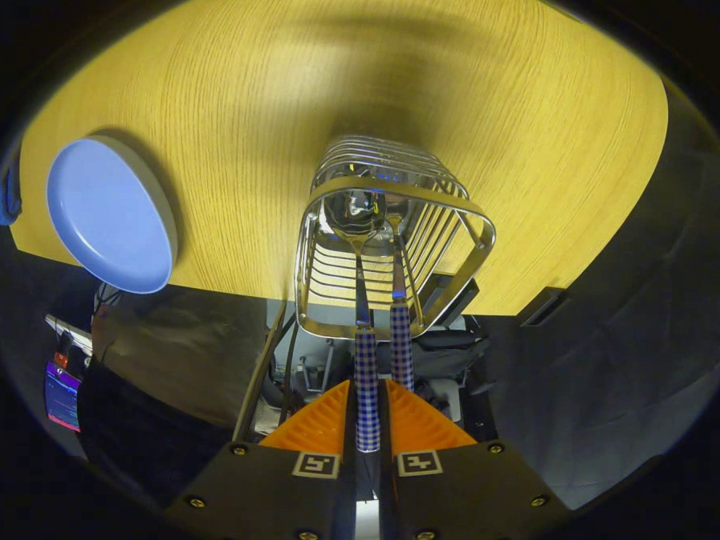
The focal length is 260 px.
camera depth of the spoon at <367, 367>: 12.4 cm
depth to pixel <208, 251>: 23.4 cm
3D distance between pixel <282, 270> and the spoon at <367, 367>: 16.6 cm
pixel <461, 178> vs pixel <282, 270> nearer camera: pixel <461, 178>
